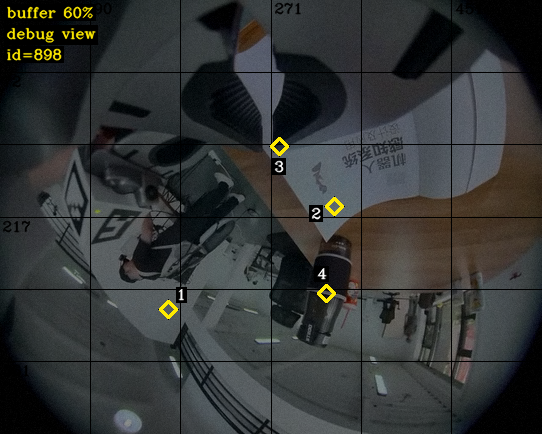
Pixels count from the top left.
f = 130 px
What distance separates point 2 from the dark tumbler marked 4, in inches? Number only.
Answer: 6.8
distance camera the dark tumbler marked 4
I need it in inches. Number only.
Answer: 8.7
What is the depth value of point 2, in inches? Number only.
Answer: 8.6
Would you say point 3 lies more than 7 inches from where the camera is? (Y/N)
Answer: N
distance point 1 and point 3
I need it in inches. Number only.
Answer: 160.8
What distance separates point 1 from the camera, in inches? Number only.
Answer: 89.1
